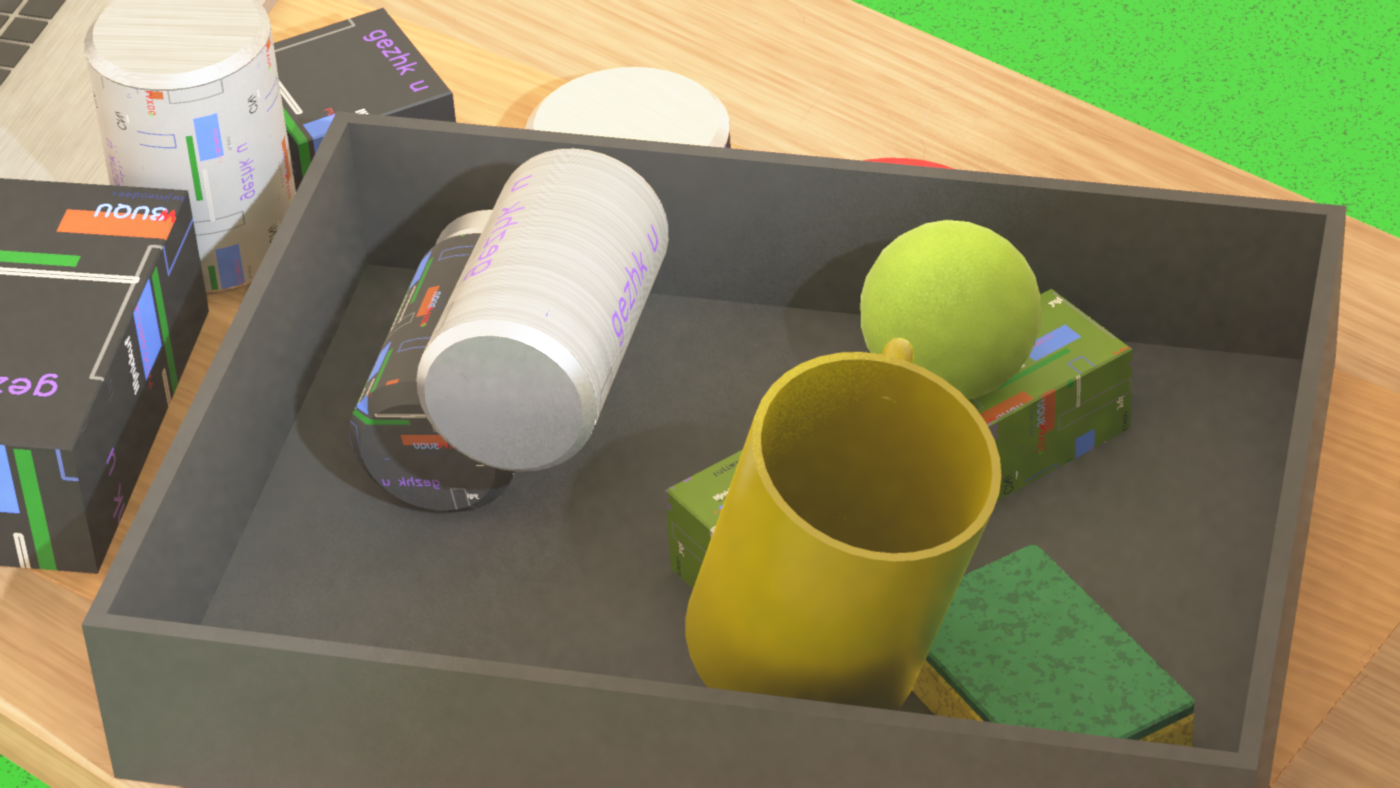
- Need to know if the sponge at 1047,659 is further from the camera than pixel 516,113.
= No
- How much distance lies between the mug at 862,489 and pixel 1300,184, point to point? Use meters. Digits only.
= 1.59
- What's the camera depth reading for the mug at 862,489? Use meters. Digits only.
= 1.32
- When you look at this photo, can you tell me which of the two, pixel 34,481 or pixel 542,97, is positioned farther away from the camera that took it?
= pixel 542,97
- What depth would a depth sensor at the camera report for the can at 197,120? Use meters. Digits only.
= 1.50
